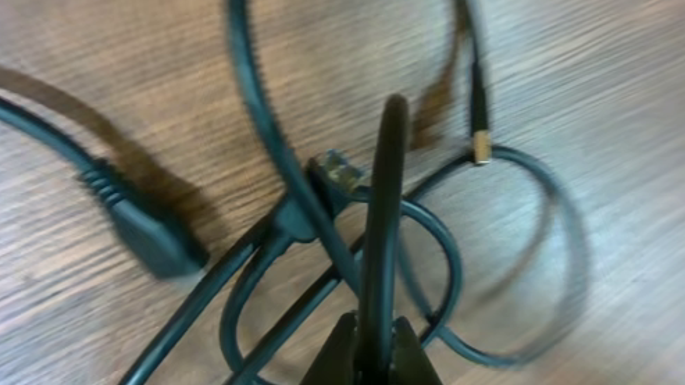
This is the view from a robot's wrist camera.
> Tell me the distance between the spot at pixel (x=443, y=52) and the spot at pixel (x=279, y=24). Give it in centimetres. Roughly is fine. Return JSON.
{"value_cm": 6}
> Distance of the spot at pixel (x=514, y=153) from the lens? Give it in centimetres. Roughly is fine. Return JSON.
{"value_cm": 20}
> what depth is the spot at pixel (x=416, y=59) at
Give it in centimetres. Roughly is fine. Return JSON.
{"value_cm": 17}
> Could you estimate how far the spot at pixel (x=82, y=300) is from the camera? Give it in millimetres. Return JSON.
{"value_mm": 148}
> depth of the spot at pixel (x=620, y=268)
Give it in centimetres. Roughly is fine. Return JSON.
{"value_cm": 25}
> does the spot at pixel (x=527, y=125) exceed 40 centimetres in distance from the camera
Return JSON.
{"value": false}
